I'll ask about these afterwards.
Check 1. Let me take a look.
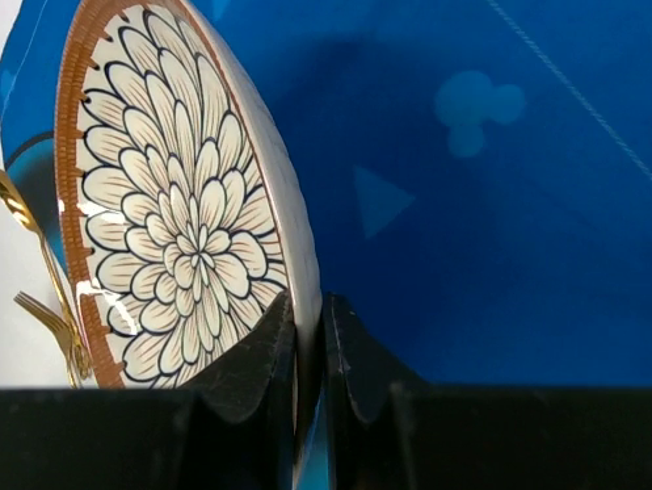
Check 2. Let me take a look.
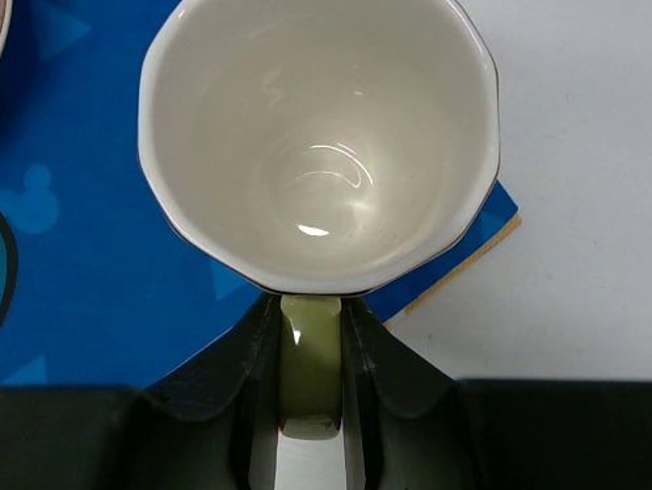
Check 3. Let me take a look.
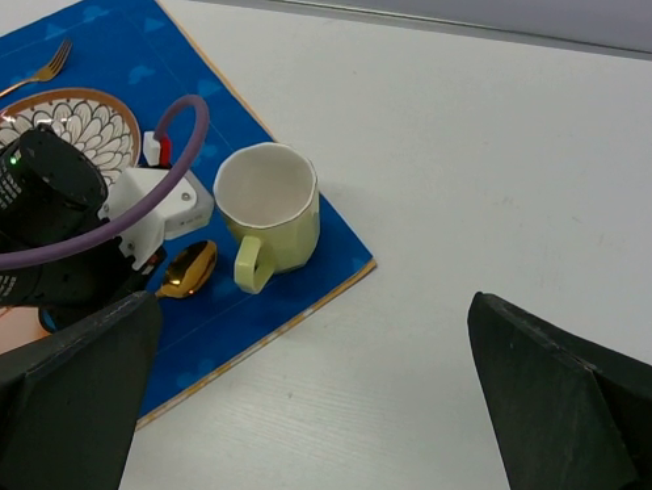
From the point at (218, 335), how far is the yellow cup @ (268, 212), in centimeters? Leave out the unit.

11.9

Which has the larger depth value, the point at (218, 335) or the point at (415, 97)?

point at (415, 97)

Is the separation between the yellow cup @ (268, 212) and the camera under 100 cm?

yes

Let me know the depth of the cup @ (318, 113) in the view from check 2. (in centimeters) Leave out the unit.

16.7

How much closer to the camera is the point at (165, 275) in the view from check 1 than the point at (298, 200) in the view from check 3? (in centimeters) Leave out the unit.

20.2

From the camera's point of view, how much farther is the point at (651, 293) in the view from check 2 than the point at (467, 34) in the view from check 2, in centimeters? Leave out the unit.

14.2

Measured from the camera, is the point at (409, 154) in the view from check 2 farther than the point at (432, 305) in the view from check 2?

no

